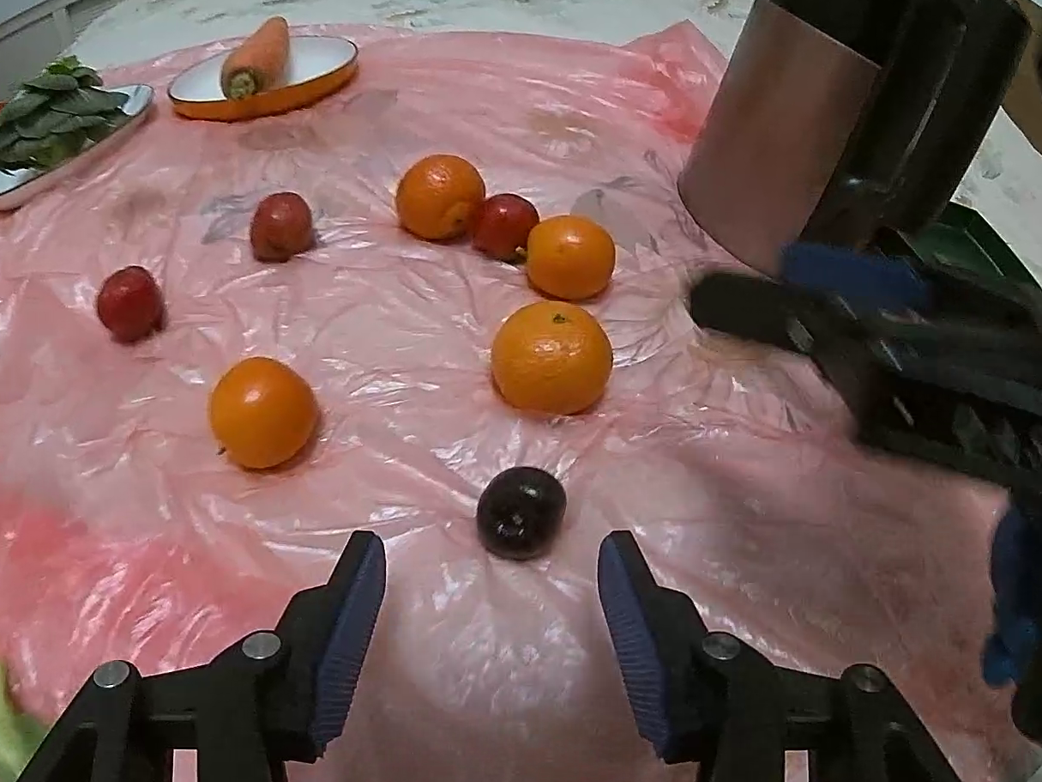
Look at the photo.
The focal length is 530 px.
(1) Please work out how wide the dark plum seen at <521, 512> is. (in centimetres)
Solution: 2.6 centimetres.
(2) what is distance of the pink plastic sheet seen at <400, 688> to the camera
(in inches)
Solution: 4.9 inches.
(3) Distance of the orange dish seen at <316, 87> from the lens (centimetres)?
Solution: 34.3 centimetres.
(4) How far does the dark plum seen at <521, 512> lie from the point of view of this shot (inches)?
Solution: 5.9 inches.
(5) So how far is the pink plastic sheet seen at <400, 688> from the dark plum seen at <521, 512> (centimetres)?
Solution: 6.1 centimetres.
